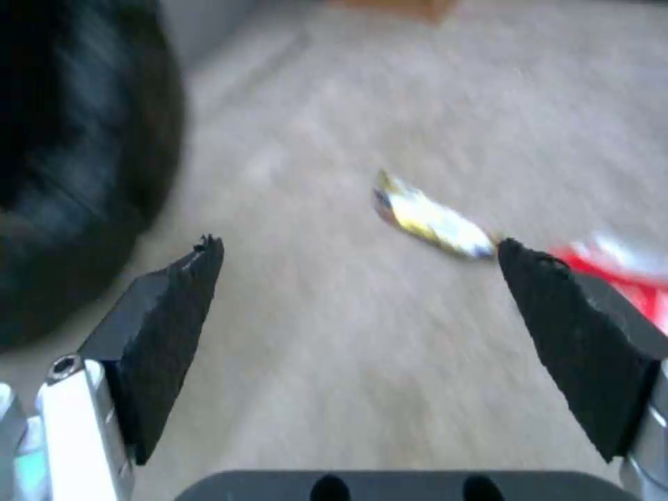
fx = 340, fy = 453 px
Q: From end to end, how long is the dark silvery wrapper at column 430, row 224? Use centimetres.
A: 19.6 cm
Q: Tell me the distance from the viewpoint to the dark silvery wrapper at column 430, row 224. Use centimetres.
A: 48.2 cm
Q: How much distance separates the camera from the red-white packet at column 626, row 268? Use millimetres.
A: 370 mm
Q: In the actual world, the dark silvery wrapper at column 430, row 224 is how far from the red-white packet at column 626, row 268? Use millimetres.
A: 221 mm
